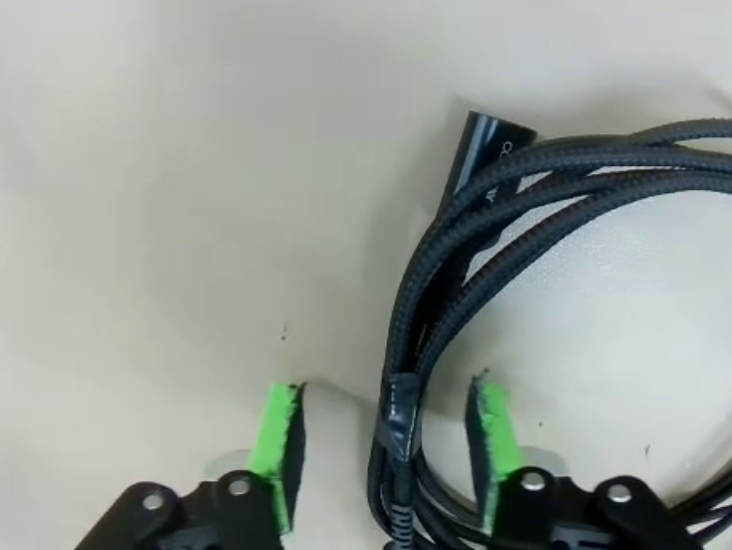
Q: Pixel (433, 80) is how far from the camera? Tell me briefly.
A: Depth: 13.3 cm.
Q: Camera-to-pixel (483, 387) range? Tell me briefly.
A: 14.9 cm or so.
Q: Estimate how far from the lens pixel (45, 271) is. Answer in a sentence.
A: I'd say 15.3 cm.
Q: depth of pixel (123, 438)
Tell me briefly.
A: 17.5 cm from the camera.
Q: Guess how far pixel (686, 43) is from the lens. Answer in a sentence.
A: It's about 12.7 cm away.
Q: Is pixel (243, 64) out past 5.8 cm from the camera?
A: yes
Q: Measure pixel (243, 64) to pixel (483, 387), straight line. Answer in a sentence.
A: They're about 10.3 cm apart.
